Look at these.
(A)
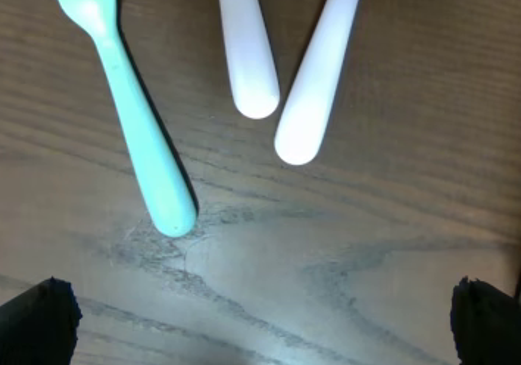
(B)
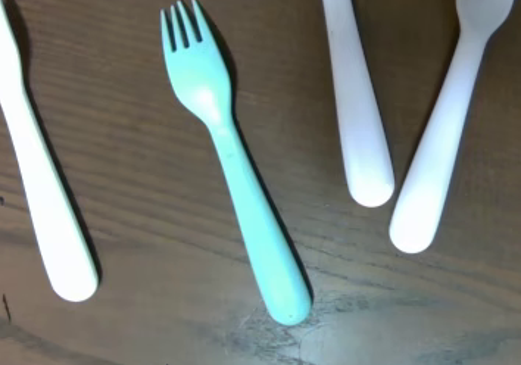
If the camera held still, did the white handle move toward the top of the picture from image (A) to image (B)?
no
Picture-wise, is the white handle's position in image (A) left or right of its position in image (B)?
left
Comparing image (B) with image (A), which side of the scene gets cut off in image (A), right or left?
left
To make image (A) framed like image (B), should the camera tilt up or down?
up
